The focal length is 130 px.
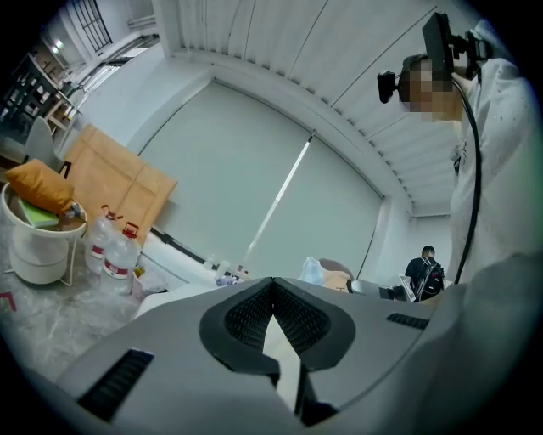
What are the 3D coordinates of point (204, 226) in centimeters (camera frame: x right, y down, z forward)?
(-81.6, 13.2, 141.0)

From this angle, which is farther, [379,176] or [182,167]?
[379,176]

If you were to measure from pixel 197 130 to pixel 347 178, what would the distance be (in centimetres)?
255.8

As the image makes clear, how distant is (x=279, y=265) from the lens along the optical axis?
5.314 feet

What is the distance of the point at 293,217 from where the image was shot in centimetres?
172.0

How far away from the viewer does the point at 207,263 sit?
1.25 m

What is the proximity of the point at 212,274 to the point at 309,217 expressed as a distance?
4.750 feet

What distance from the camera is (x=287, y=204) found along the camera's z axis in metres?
1.71

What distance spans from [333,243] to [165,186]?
7.606ft

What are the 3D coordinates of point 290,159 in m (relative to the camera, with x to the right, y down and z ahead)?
(0.261, -0.828, 1.792)

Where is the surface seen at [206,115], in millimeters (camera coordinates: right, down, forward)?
(-992, -1490, 1509)

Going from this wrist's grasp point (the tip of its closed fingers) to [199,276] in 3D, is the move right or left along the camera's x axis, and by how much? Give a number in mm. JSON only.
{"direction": "left", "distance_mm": 757}

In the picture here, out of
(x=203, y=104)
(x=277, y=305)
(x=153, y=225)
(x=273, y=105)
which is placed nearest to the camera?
(x=277, y=305)

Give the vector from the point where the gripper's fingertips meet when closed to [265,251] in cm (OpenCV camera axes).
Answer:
(-9.5, 40.0, 147.6)

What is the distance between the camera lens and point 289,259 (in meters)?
1.67

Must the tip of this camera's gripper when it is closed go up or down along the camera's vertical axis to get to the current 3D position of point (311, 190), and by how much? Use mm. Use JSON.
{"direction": "up", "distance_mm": 420}

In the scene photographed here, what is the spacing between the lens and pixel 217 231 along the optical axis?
144.9 centimetres

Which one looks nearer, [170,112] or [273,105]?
[170,112]

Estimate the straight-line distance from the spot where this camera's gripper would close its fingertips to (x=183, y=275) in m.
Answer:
1.37

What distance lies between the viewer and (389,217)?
207.2 centimetres

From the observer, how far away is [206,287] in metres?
0.84

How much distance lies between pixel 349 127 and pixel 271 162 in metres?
1.57

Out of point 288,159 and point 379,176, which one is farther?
point 379,176

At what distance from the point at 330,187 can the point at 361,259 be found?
147.3 centimetres

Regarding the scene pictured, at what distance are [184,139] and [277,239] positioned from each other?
186.6 cm

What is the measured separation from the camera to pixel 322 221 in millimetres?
1853

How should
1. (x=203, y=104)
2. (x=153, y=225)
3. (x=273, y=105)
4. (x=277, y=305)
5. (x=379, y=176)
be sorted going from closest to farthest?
(x=277, y=305) → (x=153, y=225) → (x=203, y=104) → (x=273, y=105) → (x=379, y=176)
